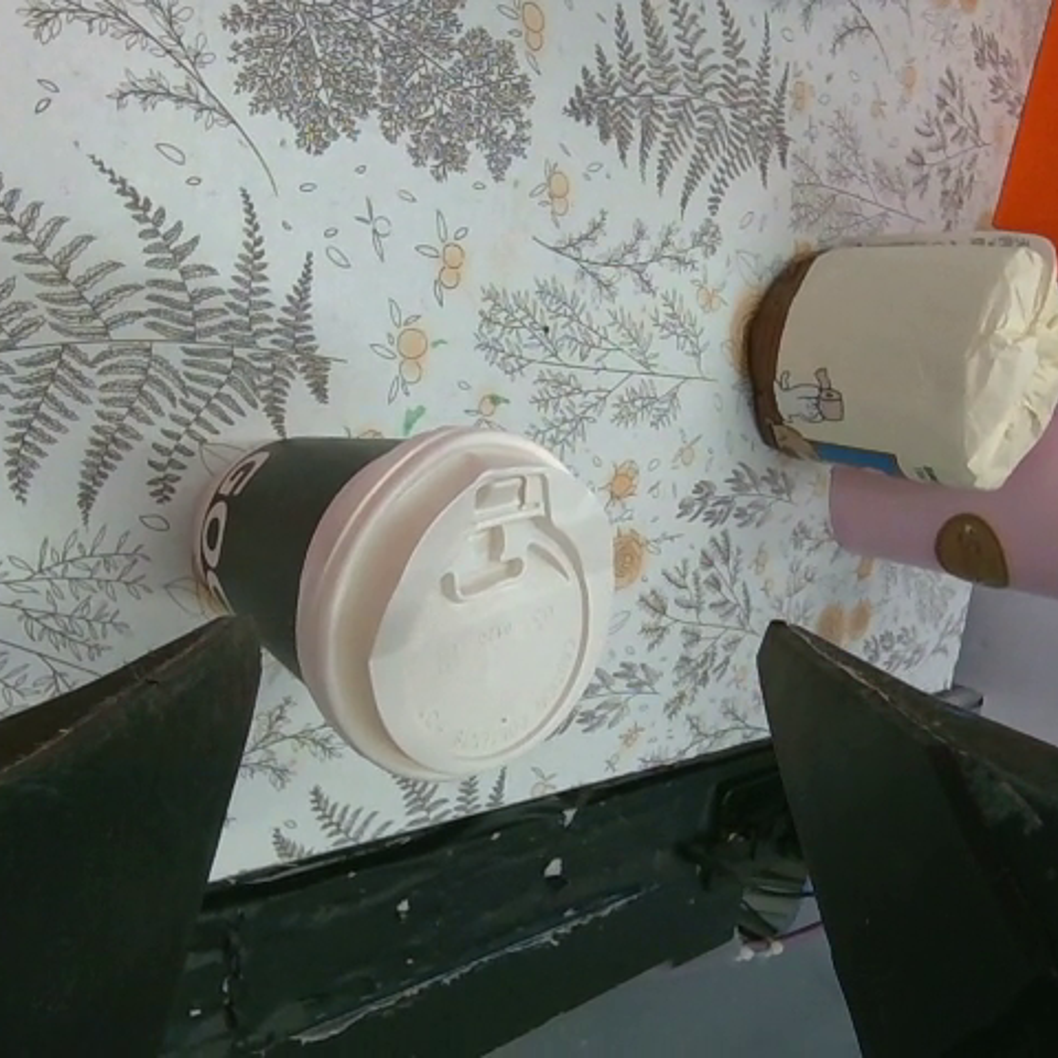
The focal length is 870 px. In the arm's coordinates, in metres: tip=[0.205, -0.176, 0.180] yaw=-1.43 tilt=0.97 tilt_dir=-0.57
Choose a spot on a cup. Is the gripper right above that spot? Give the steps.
Cup: at (426, 574)
Spot straight below the gripper: (362, 589)
Gap right in the image ≈ 0.013 m
Gap up in the image ≈ 0.001 m
Image right, in the arm's axes = (cos(yaw), sin(yaw)) = (cos(-1.43), sin(-1.43)) = (0.140, -0.990)
Image up, in the arm's axes = (-sin(yaw), cos(yaw)) = (0.990, 0.140)
Move = gap right · image right + gap up · image up = 0.013 · (0.140, -0.990) + 0.001 · (0.990, 0.140) = (0.003, -0.013) m
Target = tip + move = (0.205, -0.176) + (0.003, -0.013) = (0.208, -0.189) m
Distance to move = √(0.003² + (-0.013)²) = 0.013 m
Lined up (within 0.02 m)? 0.013 < 0.02, so yes
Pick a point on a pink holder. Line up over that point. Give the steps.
Pink holder: at (1043, 534)
Spot straight below the gripper: (362, 589)
Gap right in the image ≈ 0.400 m
Gap up in the image ≈ -0.040 m (measured parallel to the ground, though from here the point appears above the landing spot)
Image right, in the arm's axes = (cos(yaw), sin(yaw)) = (cos(-1.43), sin(-1.43)) = (0.140, -0.990)
Image up, in the arm's axes = (-sin(yaw), cos(yaw)) = (0.990, 0.140)
Move = gap right · image right + gap up · image up = 0.400 · (0.140, -0.990) + (-0.040) · (0.990, 0.140) = (0.016, -0.402) m
Target = tip + move = (0.205, -0.176) + (0.016, -0.402) = (0.221, -0.578) m
Distance to move = √(0.016² + (-0.402)²) = 0.402 m
Lined up before the move (within 0.02 m)? 0.402 ≥ 0.02, so no
